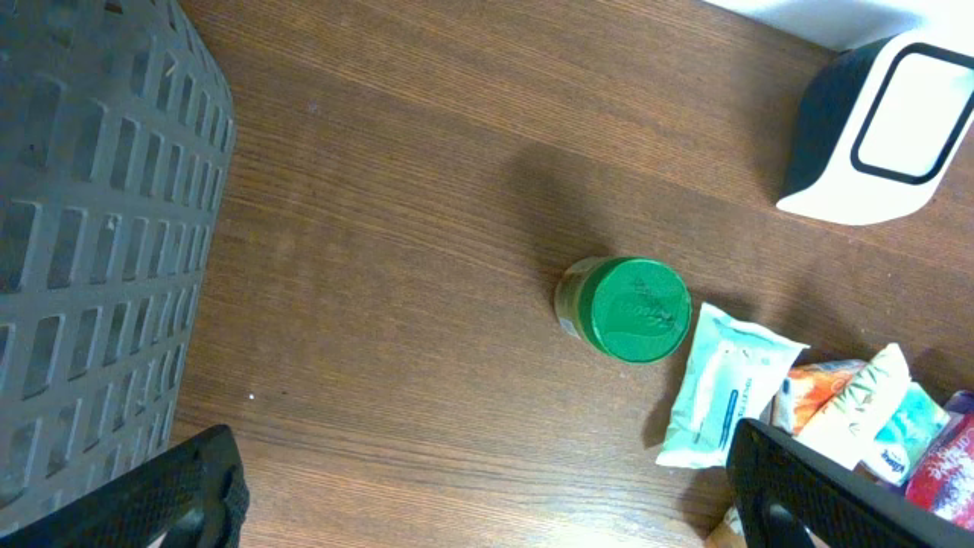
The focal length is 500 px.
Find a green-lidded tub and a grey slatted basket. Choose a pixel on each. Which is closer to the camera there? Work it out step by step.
Green-lidded tub: pixel (620, 294), depth ≈ 29.7 cm
Grey slatted basket: pixel (119, 136), depth ≈ 18.4 cm
Compare the depths: 18.4 < 29.7
Answer: grey slatted basket
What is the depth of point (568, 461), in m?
0.389
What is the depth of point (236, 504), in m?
0.097
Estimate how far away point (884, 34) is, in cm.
38.1
